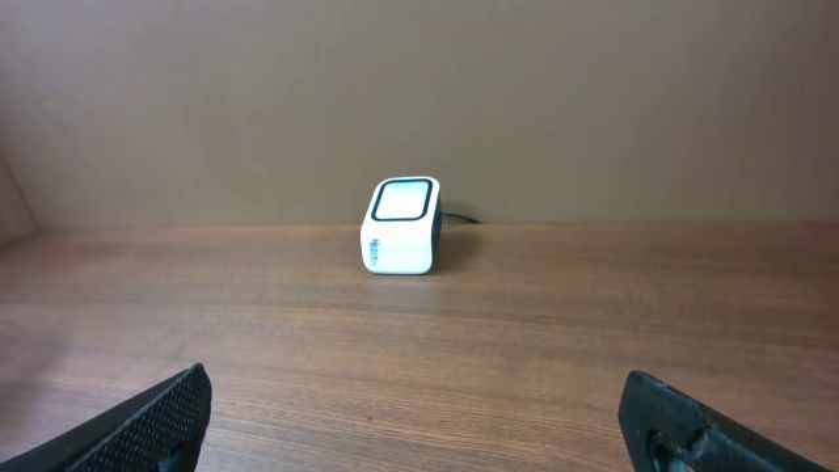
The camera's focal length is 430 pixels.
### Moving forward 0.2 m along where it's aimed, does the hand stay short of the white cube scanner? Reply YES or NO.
YES.

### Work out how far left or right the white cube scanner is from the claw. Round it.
Left: 0.02 m.

